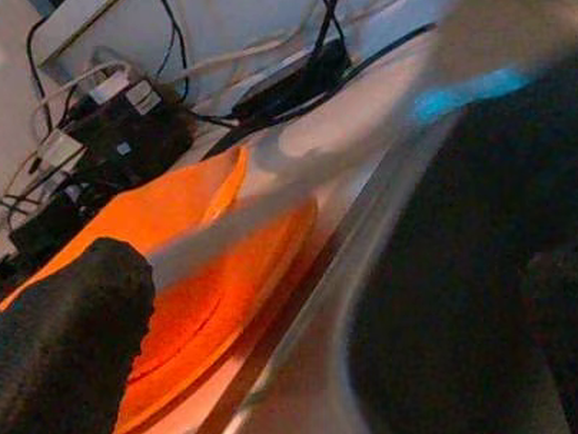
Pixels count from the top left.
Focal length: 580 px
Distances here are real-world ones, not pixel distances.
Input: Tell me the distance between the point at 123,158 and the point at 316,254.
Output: 46.3 cm
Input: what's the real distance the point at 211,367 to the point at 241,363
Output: 2.0 cm
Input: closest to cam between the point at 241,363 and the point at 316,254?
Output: The point at 241,363
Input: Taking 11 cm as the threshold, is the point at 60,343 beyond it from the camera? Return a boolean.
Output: False
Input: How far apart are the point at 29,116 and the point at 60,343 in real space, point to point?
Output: 87.3 cm
